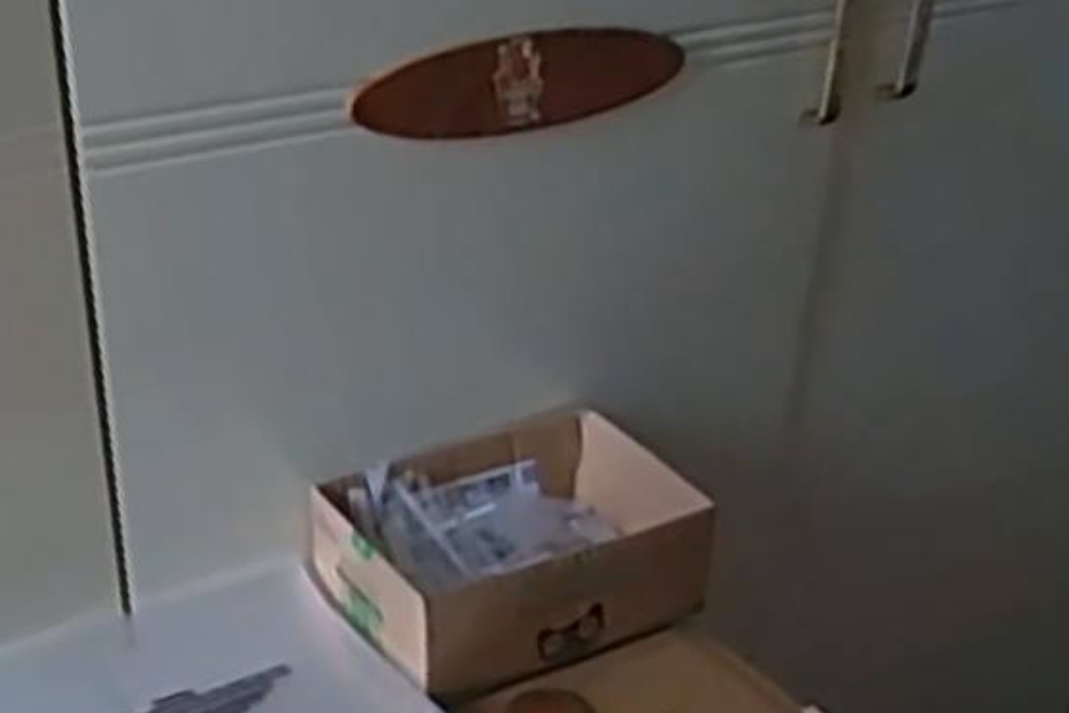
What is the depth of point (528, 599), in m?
0.793
